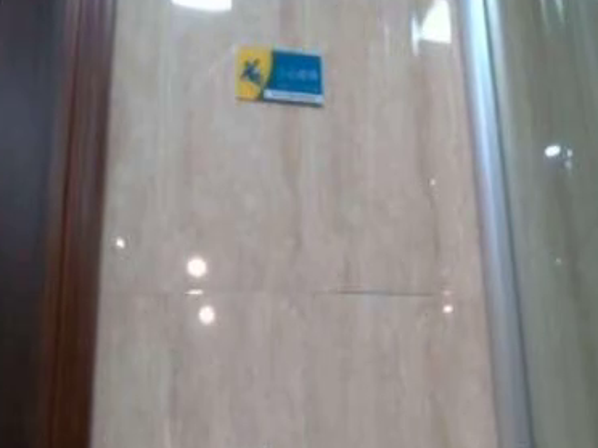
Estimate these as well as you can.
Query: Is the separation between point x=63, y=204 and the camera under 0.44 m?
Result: No
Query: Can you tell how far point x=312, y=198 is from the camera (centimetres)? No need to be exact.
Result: About 73 cm
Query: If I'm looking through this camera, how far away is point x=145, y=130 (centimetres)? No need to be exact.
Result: About 72 cm
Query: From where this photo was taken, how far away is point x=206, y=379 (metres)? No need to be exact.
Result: About 0.64 m
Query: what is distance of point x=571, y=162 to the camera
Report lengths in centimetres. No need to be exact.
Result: About 69 cm
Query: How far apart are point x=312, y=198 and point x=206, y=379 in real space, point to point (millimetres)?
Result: About 230 mm
